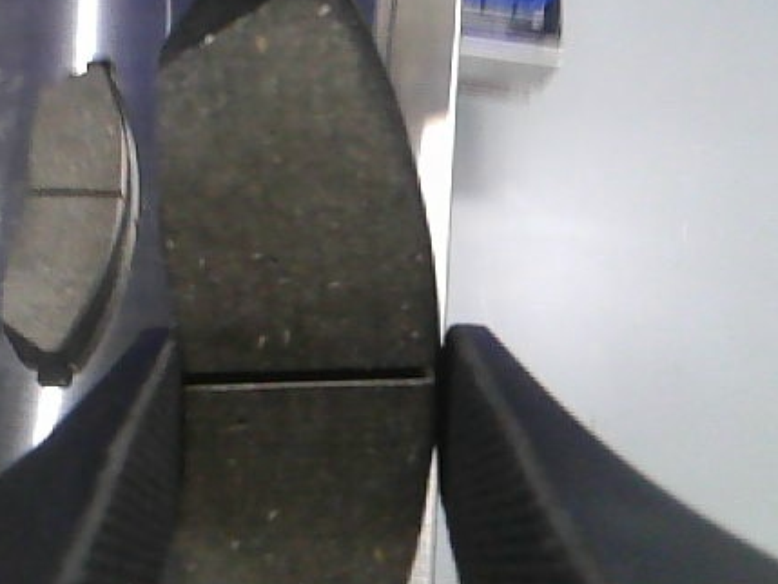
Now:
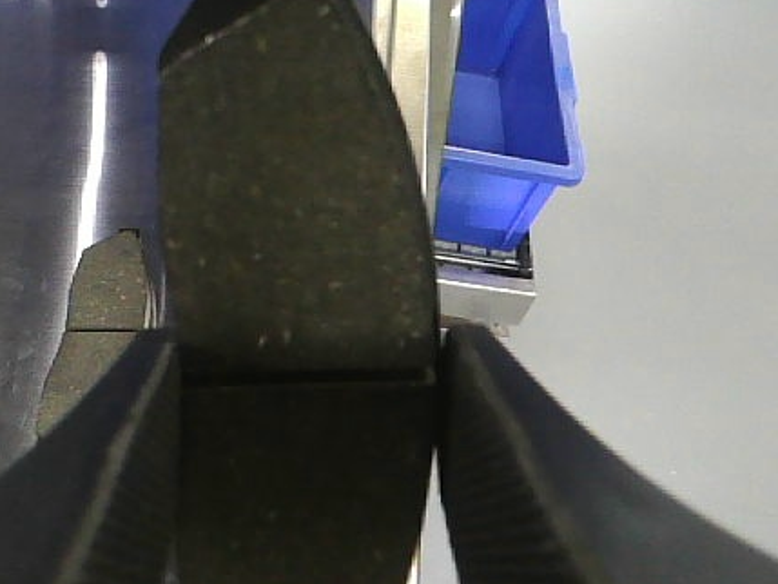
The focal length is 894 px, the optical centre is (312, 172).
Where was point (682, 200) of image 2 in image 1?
out of view
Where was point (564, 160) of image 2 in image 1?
out of view
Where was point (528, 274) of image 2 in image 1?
[556, 35]
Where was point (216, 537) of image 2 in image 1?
moved
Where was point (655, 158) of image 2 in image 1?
out of view
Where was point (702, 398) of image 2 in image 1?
[722, 153]
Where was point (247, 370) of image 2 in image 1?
moved
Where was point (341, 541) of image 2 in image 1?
moved
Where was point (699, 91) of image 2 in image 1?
out of view
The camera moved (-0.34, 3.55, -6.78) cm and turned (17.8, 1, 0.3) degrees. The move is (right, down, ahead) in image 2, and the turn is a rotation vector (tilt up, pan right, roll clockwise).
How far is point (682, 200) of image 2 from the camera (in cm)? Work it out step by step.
In image 1: out of view, so can't triangulate
Estimated depth ≈ 155.4 cm
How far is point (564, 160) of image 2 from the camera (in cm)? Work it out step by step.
In image 1: out of view, so can't triangulate
Estimated depth ≈ 109.2 cm
